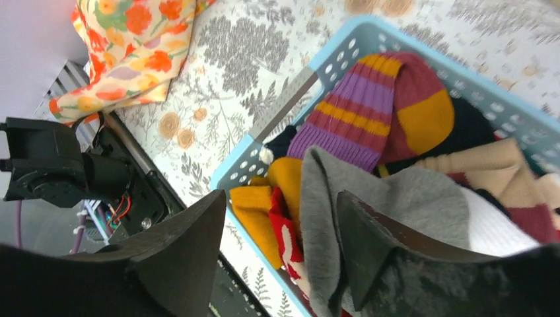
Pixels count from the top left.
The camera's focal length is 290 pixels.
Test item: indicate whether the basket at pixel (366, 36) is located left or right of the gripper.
Right
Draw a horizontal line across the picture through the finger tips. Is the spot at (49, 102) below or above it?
Above
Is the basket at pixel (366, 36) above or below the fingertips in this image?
Above
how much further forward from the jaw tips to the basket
Roughly 16.2 centimeters
